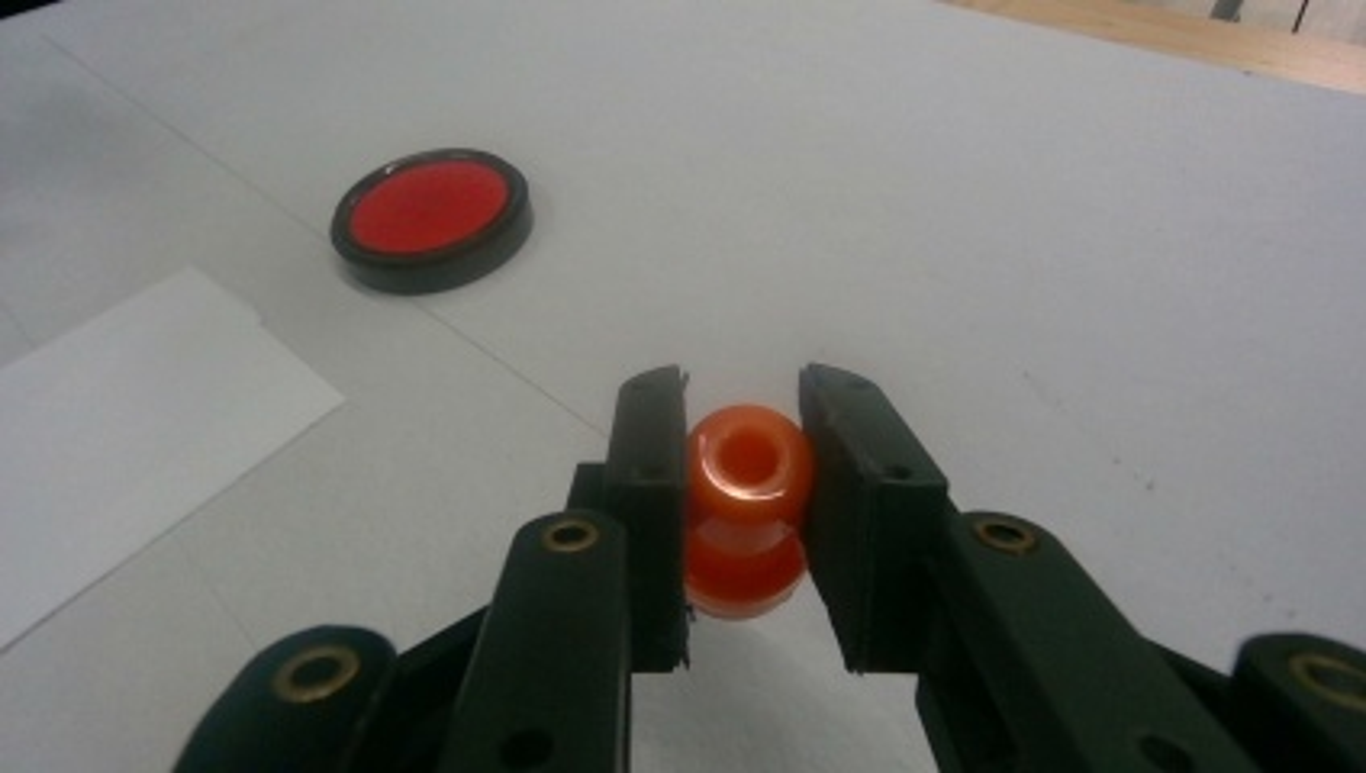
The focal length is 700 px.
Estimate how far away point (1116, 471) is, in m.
0.17
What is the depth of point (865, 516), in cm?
7.5
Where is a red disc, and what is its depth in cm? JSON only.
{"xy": [439, 201], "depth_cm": 24.4}
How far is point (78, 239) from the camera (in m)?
0.27
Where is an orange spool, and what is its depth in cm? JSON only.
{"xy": [752, 465], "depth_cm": 9.7}
